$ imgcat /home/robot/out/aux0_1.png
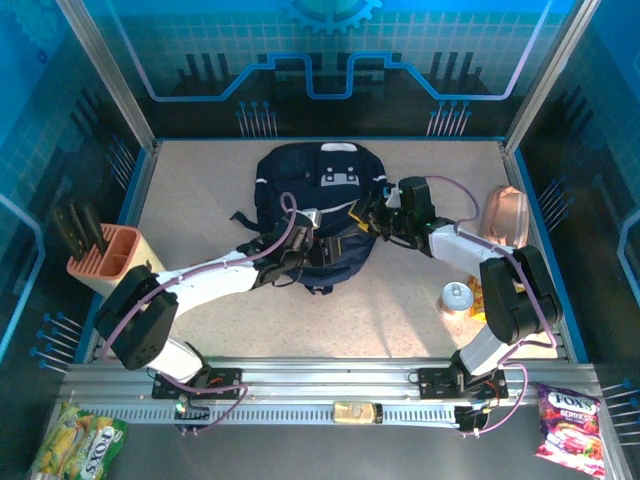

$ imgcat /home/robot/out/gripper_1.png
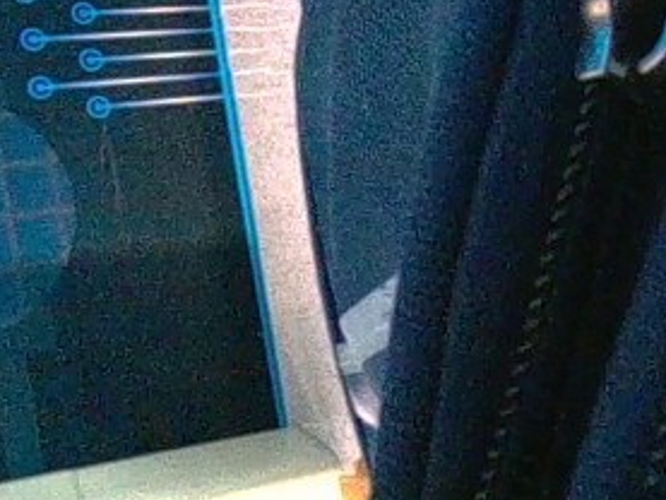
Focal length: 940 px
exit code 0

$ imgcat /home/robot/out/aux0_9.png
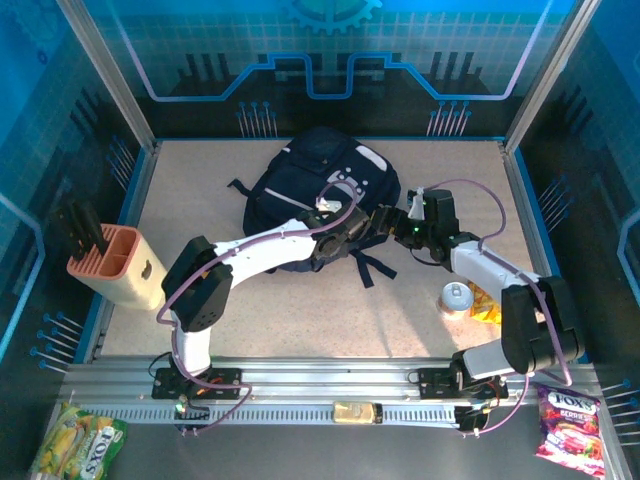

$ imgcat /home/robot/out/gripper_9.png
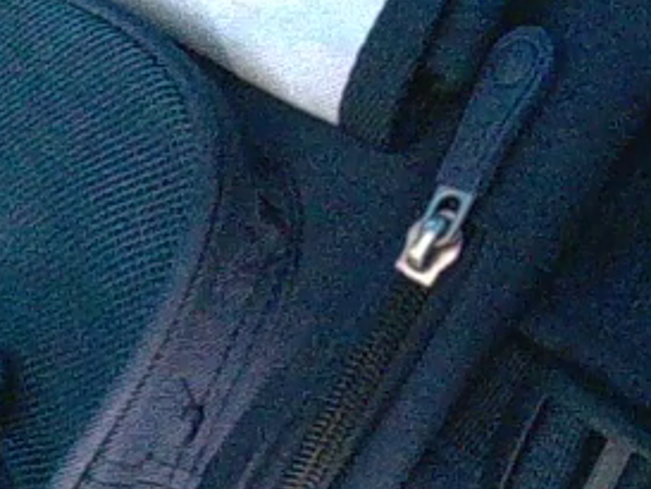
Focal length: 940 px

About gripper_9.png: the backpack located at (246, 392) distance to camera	17.4 cm.
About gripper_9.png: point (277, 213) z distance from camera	17.9 cm.
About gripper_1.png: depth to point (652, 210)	6.8 cm.
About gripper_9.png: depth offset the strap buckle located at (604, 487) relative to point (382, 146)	-2.6 cm.
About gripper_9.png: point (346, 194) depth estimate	17.9 cm.
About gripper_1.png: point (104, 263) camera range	74.8 cm.
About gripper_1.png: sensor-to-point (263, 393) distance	77.6 cm.
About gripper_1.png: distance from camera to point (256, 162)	68.1 cm.
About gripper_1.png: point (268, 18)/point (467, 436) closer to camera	Point (467, 436).
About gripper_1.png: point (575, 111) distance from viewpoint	6.9 cm.
